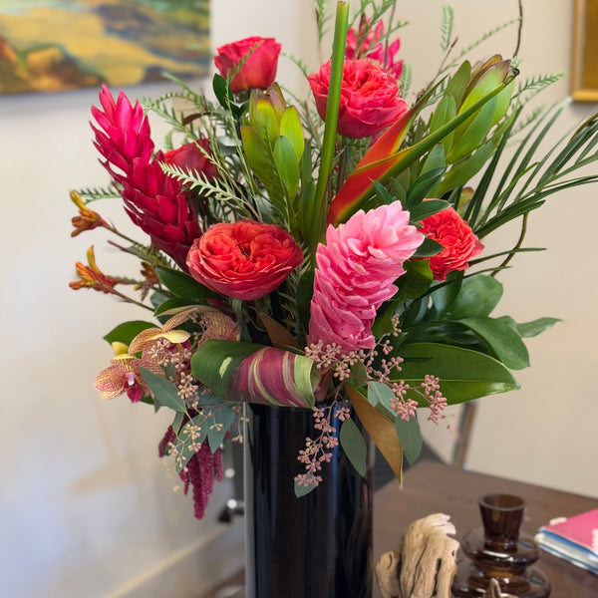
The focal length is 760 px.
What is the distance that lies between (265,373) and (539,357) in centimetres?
162

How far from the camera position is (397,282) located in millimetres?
642

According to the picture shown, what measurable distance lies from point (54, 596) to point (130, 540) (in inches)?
9.2

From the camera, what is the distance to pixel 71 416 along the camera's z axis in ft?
5.51

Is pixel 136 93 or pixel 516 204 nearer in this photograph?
pixel 516 204

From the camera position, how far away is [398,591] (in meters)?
0.77

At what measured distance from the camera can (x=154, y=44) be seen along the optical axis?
67.6 inches

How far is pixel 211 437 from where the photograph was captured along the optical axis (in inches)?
25.5

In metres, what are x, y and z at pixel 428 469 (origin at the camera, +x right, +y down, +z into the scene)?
(0.22, 0.29, 1.28)

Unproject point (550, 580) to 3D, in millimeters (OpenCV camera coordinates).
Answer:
(310, 347, 938)

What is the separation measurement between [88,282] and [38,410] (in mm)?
967

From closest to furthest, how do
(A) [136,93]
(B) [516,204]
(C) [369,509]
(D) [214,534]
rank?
(B) [516,204]
(C) [369,509]
(A) [136,93]
(D) [214,534]

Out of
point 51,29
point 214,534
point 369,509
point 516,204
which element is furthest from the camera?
point 214,534

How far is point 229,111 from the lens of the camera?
25.1 inches

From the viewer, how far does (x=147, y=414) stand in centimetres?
189

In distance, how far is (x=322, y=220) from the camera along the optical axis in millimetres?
649

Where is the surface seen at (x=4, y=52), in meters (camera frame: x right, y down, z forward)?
(-0.54, -0.45, 1.38)

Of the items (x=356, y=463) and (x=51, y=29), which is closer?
(x=356, y=463)

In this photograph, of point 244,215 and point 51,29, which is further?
point 51,29

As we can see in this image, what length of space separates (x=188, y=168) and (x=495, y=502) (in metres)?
0.50

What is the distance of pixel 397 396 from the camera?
25.8 inches

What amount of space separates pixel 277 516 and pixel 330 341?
208mm

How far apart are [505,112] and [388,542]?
2.07ft
